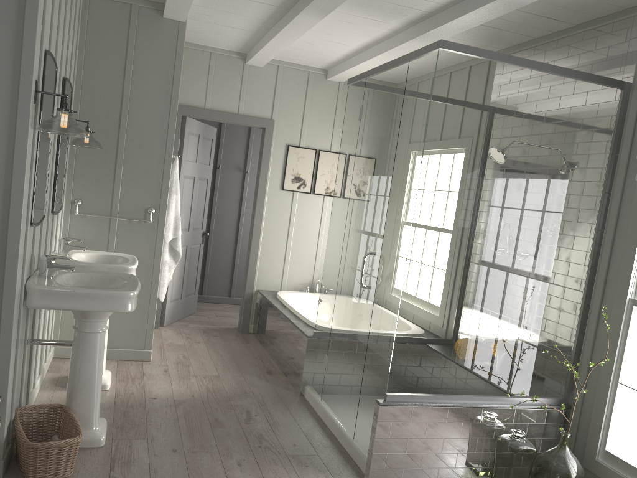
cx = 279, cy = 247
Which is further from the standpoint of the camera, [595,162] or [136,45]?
[136,45]

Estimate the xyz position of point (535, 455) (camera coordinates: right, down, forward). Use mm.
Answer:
(1386, 1131, 2987)

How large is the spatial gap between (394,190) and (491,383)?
1.23 meters

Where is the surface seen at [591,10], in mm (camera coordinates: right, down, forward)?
(1831, -1390, 3231)

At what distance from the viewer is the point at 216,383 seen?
13.7 feet

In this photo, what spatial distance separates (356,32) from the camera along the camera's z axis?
4.23 metres

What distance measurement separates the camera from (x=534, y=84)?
9.71 feet

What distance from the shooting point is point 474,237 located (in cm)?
299

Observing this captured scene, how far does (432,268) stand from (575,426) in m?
1.33

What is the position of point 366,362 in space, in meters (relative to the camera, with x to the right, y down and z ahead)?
(0.51, 0.68, 3.24)

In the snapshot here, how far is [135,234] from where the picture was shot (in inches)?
170

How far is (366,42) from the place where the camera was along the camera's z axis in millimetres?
4475

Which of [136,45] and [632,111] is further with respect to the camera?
[136,45]

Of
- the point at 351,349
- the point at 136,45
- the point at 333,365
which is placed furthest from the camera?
the point at 136,45

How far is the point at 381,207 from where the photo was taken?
128 inches

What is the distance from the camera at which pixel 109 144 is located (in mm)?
4186

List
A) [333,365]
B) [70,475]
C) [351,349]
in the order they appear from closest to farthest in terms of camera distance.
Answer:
[70,475], [351,349], [333,365]

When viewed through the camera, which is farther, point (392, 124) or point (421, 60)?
point (392, 124)

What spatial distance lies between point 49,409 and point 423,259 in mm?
2159

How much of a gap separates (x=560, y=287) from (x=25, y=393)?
3133 millimetres

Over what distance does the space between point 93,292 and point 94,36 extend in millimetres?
2264

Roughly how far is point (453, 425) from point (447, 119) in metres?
1.67

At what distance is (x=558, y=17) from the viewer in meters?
3.40
